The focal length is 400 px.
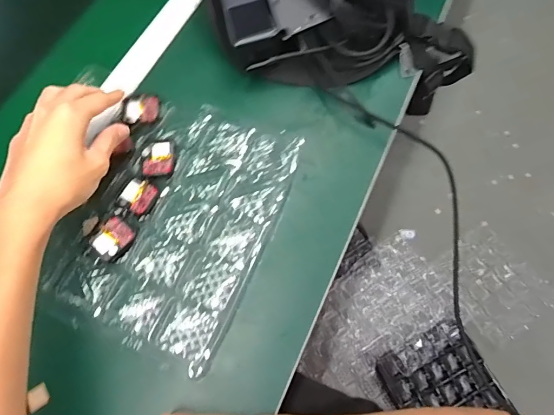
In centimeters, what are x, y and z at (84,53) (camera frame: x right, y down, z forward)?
(-27.4, -21.9, 54.7)

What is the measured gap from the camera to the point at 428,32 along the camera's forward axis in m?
0.50

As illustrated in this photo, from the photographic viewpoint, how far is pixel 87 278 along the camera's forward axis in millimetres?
373

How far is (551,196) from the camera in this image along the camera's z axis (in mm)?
1177

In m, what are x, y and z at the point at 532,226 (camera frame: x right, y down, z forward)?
(0.752, 0.055, 1.234)

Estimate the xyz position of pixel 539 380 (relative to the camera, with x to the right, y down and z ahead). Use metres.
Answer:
(0.626, 0.414, 0.999)

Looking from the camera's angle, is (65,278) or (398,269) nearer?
(65,278)

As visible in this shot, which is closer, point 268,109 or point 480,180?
point 268,109

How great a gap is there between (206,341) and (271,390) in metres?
0.07

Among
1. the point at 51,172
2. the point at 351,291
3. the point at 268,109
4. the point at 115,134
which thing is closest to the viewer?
the point at 51,172

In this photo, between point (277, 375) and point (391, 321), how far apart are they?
0.74m

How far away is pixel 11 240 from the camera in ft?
0.91

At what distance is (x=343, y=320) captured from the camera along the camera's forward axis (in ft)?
3.40

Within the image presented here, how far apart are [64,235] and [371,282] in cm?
84.2

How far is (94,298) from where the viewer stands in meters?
0.37

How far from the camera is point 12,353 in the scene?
250mm

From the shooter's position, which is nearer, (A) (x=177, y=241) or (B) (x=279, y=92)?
(A) (x=177, y=241)

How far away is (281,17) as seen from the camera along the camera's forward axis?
1.477ft

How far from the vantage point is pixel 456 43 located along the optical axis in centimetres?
52.1

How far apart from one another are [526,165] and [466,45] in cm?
83.9

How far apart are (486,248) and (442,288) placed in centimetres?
18.2

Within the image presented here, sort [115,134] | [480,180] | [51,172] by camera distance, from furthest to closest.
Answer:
[480,180] → [115,134] → [51,172]

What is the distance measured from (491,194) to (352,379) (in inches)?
27.92
